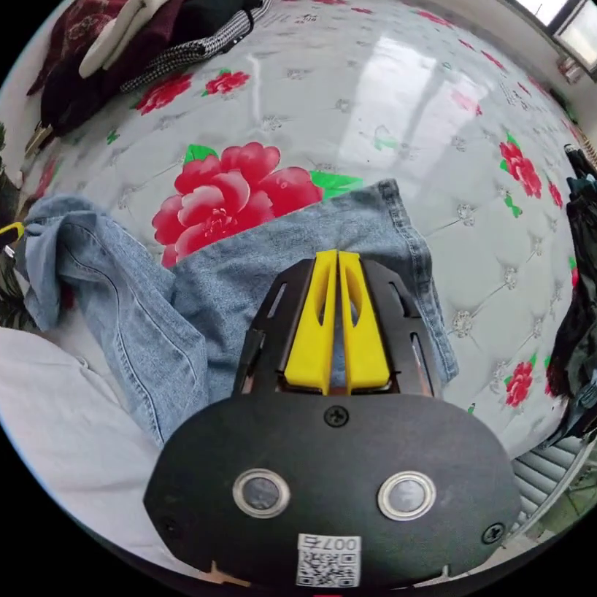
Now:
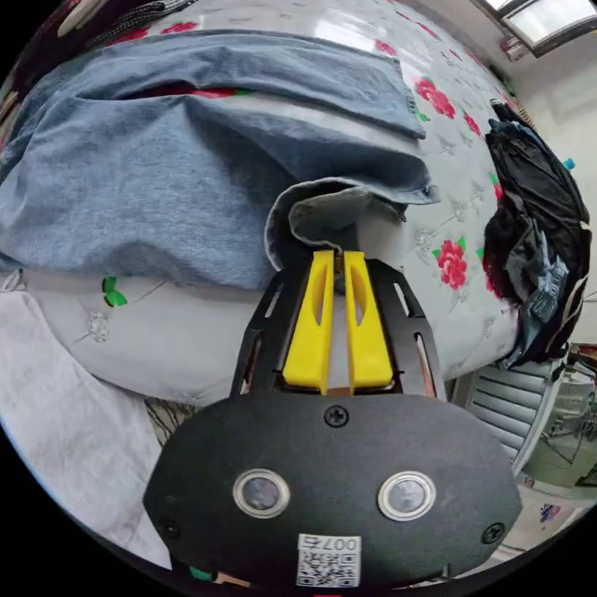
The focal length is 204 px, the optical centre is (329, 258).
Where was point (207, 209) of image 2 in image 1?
hidden
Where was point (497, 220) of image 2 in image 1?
[569, 319]
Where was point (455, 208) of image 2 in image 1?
[535, 323]
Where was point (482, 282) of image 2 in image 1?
[542, 389]
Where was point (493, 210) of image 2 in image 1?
[567, 307]
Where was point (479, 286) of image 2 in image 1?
[538, 394]
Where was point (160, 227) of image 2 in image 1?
hidden
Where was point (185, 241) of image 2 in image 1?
hidden
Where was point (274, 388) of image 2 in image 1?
on the gripper
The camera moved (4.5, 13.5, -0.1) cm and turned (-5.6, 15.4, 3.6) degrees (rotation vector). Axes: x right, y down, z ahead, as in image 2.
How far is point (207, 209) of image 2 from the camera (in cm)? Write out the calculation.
Same point in image 1: hidden, so can't triangulate
Estimated depth ~ 16.0 cm
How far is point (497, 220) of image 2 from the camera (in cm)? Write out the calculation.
Same point in image 1: (569, 319)
Lens distortion: too large to triangulate
Estimated depth ~ 31.8 cm
